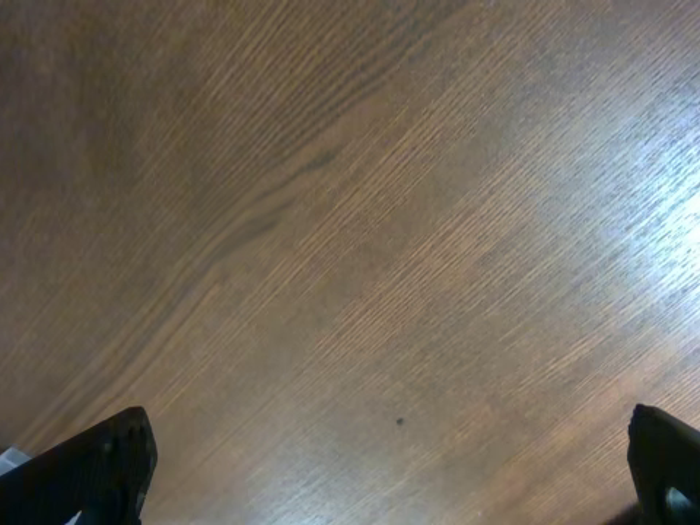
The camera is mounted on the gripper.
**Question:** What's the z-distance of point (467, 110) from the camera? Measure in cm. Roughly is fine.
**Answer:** roughly 24 cm

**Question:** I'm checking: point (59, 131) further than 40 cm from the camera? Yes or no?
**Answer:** no

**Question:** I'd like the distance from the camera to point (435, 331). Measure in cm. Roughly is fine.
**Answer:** roughly 28 cm

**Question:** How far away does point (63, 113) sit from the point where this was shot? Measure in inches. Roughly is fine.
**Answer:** roughly 10 in

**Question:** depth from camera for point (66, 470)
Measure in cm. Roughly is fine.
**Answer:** roughly 8 cm

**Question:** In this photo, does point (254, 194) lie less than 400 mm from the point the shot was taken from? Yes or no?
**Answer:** yes

